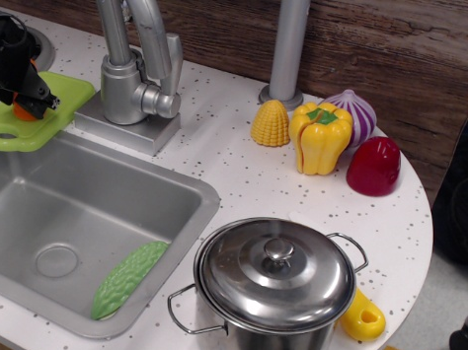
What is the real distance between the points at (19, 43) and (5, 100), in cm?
8.8
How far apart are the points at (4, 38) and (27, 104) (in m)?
0.06
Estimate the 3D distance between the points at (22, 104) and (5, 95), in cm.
5.9
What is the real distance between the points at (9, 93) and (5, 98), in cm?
0.6
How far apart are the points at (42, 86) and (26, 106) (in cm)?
2.9
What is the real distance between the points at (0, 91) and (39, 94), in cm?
7.7
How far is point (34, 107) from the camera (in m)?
0.53
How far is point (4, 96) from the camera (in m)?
0.57
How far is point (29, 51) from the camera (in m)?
0.51
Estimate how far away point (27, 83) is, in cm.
50.7
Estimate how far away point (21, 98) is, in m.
0.53
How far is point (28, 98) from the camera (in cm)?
52.0
